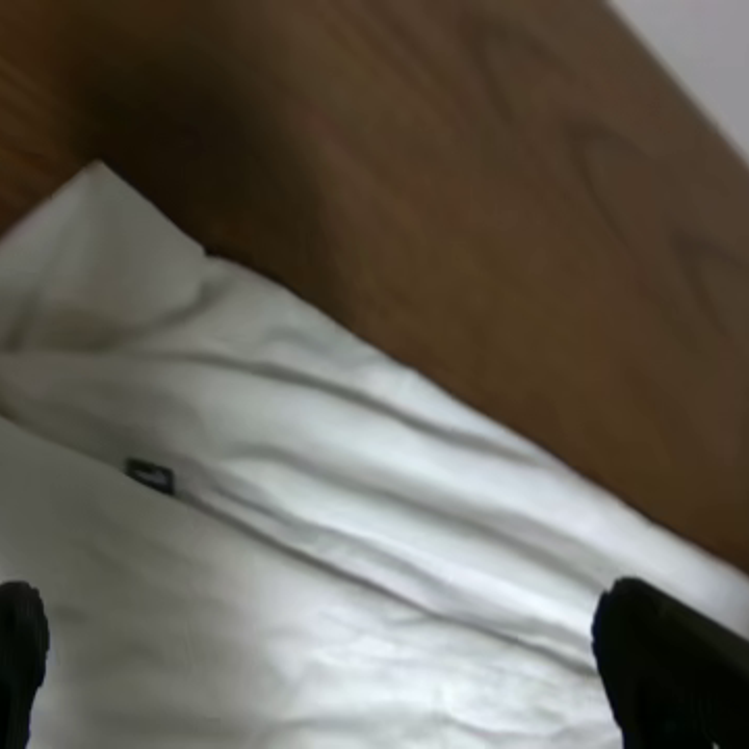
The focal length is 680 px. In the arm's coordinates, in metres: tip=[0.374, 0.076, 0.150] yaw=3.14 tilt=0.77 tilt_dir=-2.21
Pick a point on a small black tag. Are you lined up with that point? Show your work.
Small black tag: pixel (144, 471)
Spot straight below the gripper: (84, 527)
Gap right in the image ≈ 0.018 m
Gap up in the image ≈ 0.019 m
Image right, in the arm's axes = (cos(yaw), sin(yaw)) = (cos(3.14), sin(3.14)) = (-1.000, 0.002)
Image up, in the arm's axes = (-sin(yaw), cos(yaw)) = (-0.002, -1.000)
Move = gap right * image right + gap up * image up = 0.018 * (-1.000, 0.002) + 0.019 * (-0.002, -1.000) = (-0.018, -0.019) m
Target = tip + move = (0.374, 0.076) + (-0.018, -0.019) = (0.356, 0.057) m
Distance to move = sqrt((-0.018)^2 + (-0.019)^2) = 0.026 m
Lined up (within 0.02 m)? 0.026 >= 0.02, so no
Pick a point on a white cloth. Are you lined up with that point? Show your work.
White cloth: pixel (333, 602)
Spot straight below the gripper: (84, 527)
Gap right in the image ≈ 0.098 m
Gap up in the image ≈ -0.033 m
Image right, in the arm's axes = (cos(yaw), sin(yaw)) = (cos(3.14), sin(3.14)) = (-1.000, 0.002)
Image up, in the arm's axes = (-sin(yaw), cos(yaw)) = (-0.002, -1.000)
Move = gap right * image right + gap up * image up = 0.098 * (-1.000, 0.002) + (-0.033) * (-0.002, -1.000) = (-0.098, 0.033) m
Target = tip + move = (0.374, 0.076) + (-0.098, 0.033) = (0.276, 0.109) m
Distance to move = sqrt((-0.098)^2 + 0.033^2) = 0.103 m
Lined up (within 0.02 m)? 0.103 >= 0.02, so no
